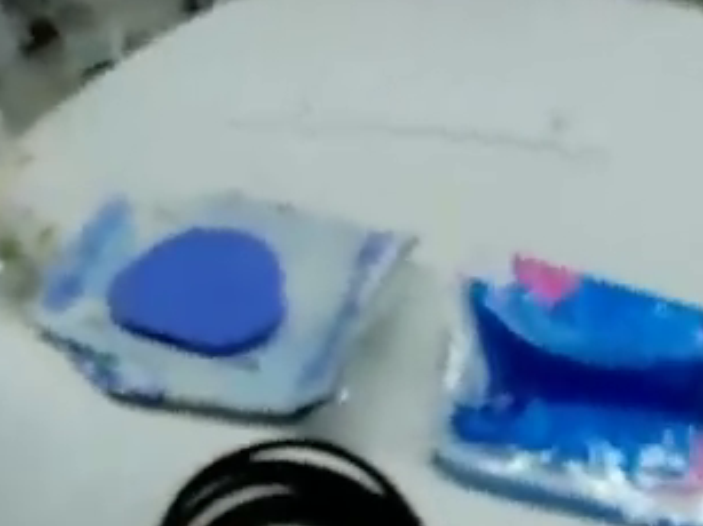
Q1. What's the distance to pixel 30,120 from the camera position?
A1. About 110.0in

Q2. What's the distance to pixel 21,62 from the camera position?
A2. About 133.0in

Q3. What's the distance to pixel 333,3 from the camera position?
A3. About 27.6in

